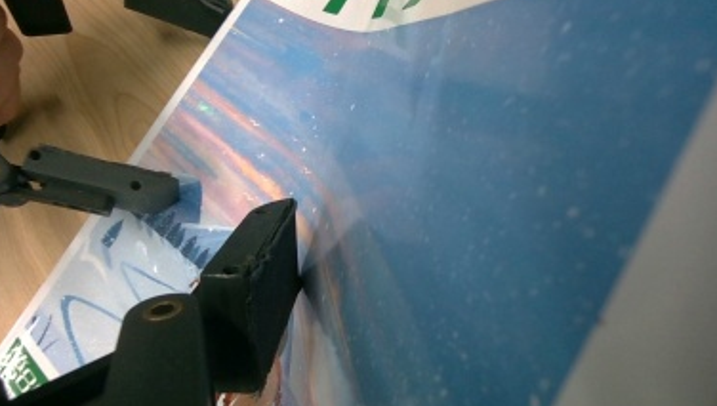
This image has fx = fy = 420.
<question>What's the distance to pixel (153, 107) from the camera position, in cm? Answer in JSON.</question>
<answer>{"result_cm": 18.9}</answer>
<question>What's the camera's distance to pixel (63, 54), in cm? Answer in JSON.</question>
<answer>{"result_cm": 21.7}</answer>
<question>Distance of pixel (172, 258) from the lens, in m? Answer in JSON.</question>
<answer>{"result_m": 0.145}</answer>
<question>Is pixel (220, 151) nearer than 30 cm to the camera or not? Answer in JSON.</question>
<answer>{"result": true}</answer>
